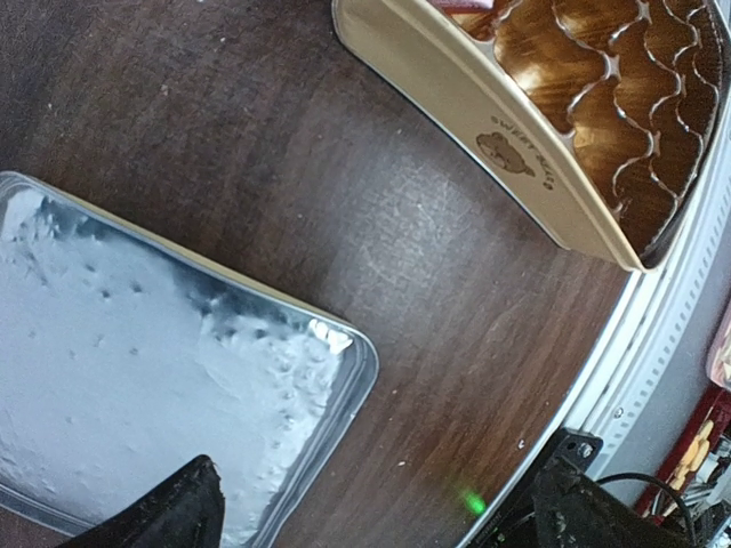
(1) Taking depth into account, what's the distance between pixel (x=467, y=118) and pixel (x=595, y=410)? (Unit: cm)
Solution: 24.5 centimetres.
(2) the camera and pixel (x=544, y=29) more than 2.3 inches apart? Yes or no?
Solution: Yes.
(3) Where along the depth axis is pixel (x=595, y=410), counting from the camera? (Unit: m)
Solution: 0.257 metres.
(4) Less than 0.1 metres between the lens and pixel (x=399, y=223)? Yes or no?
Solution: No.
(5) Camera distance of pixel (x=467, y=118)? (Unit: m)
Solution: 0.133 metres.
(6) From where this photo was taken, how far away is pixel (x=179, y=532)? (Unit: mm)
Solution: 69 millimetres.
